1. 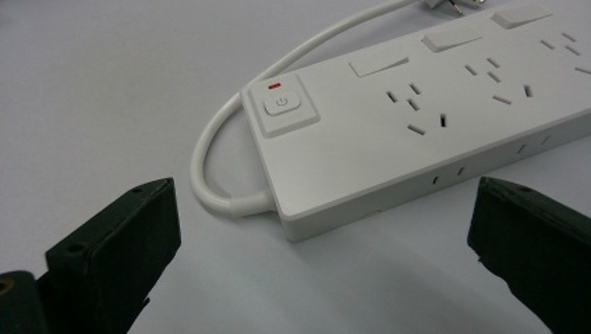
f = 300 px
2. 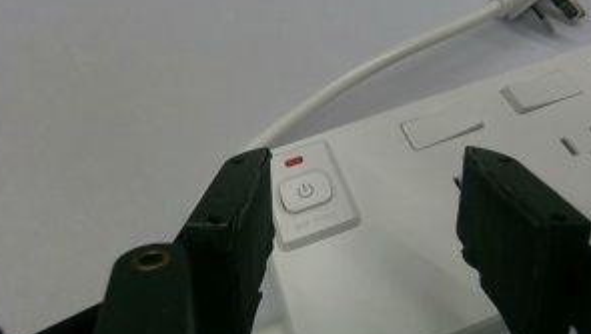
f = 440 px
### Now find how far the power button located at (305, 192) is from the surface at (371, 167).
Roughly 26mm in a straight line.

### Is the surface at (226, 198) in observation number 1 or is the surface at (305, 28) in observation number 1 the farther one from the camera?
I'd go with the surface at (305, 28) in observation number 1.

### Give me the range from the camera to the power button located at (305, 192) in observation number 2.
Approximately 153mm.

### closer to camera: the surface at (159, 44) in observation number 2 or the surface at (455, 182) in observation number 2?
The surface at (455, 182) in observation number 2, by the look of it.

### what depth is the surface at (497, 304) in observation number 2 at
Somewhere near 83mm.

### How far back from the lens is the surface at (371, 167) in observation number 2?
158mm from the camera.

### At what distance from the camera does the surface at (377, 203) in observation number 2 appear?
Roughly 150mm.

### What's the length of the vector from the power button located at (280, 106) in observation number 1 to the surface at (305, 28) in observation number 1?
112mm or so.

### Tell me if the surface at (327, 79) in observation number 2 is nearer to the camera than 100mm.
no

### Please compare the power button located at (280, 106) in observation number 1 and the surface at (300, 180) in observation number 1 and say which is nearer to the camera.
That's the surface at (300, 180) in observation number 1.

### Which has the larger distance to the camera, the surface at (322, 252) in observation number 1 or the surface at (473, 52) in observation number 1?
Farther: the surface at (473, 52) in observation number 1

